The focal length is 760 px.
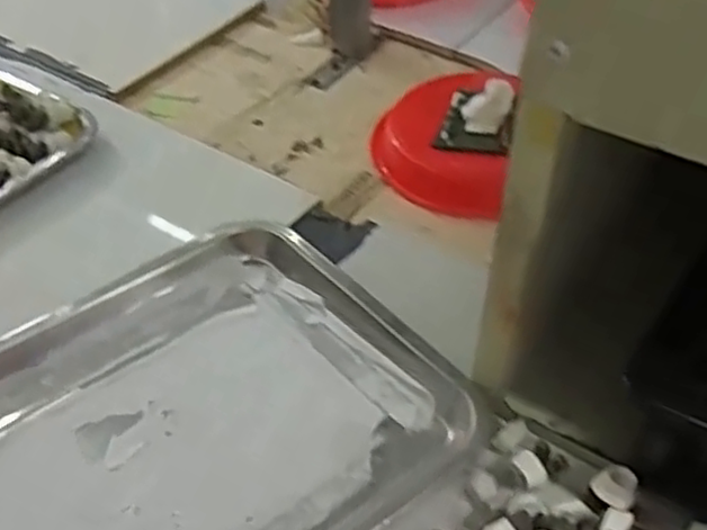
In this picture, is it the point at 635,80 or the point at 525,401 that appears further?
the point at 525,401

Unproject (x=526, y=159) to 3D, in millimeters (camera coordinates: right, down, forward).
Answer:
(74, -43, 346)

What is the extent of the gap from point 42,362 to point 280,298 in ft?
0.547

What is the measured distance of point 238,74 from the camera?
776mm

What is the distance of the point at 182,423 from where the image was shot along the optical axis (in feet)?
1.506

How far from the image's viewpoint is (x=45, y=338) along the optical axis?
0.494 metres

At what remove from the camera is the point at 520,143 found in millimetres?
342

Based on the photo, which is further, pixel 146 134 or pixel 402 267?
pixel 146 134

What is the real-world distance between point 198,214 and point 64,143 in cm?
14.4

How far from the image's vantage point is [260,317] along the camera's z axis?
518 millimetres

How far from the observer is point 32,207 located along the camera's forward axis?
0.617 m

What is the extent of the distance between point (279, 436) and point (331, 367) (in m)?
0.062

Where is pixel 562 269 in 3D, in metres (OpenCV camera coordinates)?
(0.123, 0.006, 0.463)

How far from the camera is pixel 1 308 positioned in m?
0.553

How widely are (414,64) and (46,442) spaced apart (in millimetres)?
534

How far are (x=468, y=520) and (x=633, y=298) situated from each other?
0.160m

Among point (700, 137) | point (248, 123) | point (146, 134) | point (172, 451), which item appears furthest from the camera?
point (248, 123)

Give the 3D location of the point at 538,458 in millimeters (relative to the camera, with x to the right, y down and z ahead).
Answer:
(105, 112, 423)

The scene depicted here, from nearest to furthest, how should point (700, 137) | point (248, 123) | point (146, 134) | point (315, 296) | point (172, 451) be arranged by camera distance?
point (700, 137) → point (172, 451) → point (315, 296) → point (146, 134) → point (248, 123)

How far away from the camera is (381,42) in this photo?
32.58 inches

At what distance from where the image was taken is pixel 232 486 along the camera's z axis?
42.4cm

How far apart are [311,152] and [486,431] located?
0.339m

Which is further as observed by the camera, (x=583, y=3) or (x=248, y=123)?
(x=248, y=123)
